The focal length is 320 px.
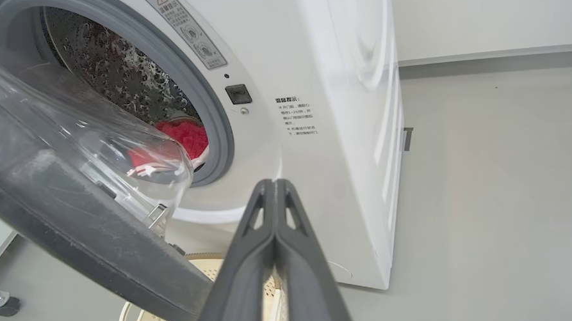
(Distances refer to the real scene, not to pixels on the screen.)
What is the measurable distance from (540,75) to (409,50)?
0.314 m

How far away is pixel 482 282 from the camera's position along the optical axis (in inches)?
21.06

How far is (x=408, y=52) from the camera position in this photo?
34.43 inches

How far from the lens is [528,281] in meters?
0.515

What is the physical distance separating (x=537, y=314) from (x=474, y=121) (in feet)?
1.478

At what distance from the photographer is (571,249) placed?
52.7 cm

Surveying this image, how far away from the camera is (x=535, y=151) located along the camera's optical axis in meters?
0.679

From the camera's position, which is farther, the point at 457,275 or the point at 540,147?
the point at 540,147

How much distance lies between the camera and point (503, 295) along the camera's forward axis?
1.677 feet

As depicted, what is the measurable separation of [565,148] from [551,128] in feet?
0.205

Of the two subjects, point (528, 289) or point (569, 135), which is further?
point (569, 135)

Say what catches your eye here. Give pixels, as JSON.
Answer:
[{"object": "washing machine", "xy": [340, 57]}, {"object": "steel drum", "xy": [122, 70]}]

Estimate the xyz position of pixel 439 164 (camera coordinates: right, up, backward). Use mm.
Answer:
(342, -8, -739)

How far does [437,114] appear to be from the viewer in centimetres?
84.6

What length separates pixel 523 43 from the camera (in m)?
0.757

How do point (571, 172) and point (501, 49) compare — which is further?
point (501, 49)

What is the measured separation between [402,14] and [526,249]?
1.920ft

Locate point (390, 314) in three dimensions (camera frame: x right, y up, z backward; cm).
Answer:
(18.0, -26.7, -54.4)
